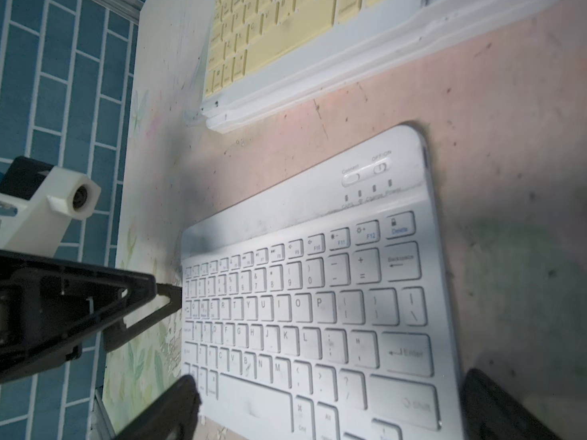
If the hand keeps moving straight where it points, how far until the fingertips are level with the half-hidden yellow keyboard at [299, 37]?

Approx. 11.7 centimeters.

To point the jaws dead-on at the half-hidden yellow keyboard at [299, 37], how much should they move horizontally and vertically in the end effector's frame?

It's 1.5 centimeters to the left and 11.0 centimeters up.

